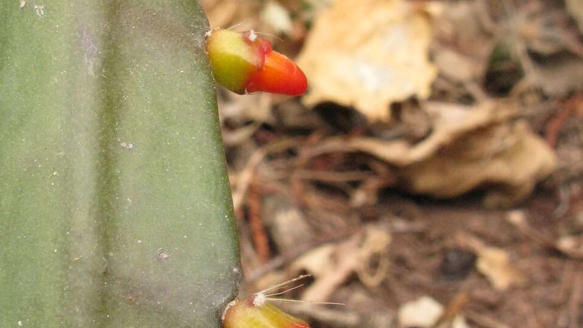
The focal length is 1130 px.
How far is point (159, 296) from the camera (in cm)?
18.7
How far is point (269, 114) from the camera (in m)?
0.372
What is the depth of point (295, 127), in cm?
37.3
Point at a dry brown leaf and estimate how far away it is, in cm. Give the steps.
Pixel: (467, 154)
Edge pixels: (345, 146), (554, 154)
Size in pixels = √((554 − 345)² + (154 − 146)²) = 209 px
True size ≈ 6.5 cm
Depth = focal length × true size ÷ size in pixels = 1130 × 6.5 ÷ 209 = 35.1 cm
